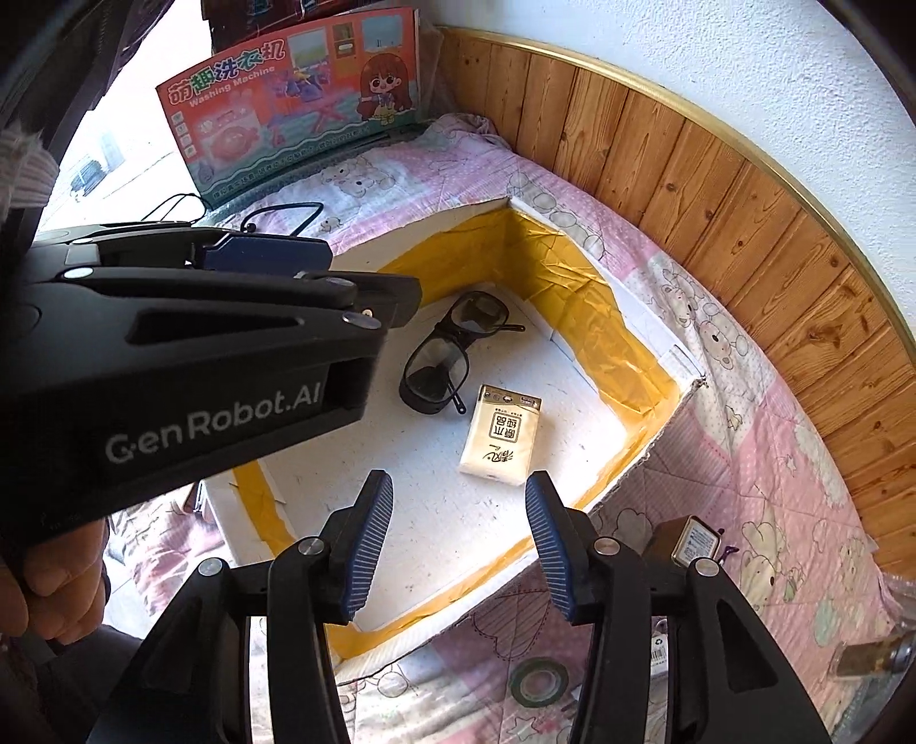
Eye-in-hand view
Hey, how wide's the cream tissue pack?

5 cm

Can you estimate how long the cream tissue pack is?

8 cm

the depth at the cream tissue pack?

27 cm

